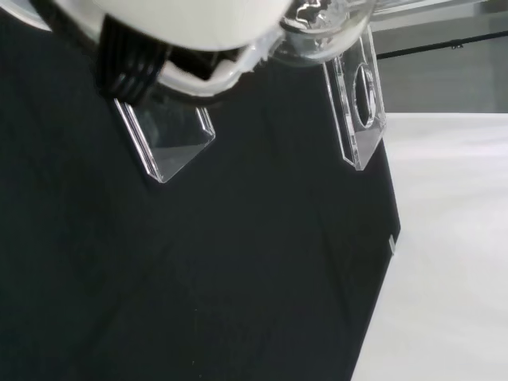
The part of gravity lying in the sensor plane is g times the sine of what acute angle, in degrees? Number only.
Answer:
58
